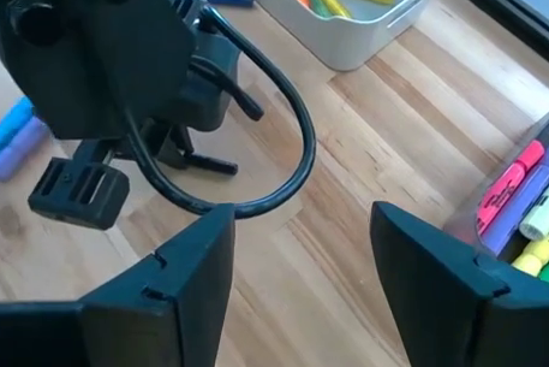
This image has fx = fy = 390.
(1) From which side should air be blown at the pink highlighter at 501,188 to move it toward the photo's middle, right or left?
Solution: Right
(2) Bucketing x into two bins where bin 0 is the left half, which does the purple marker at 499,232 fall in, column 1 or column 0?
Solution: Column 1
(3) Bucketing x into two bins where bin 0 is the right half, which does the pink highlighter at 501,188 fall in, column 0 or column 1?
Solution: Column 0
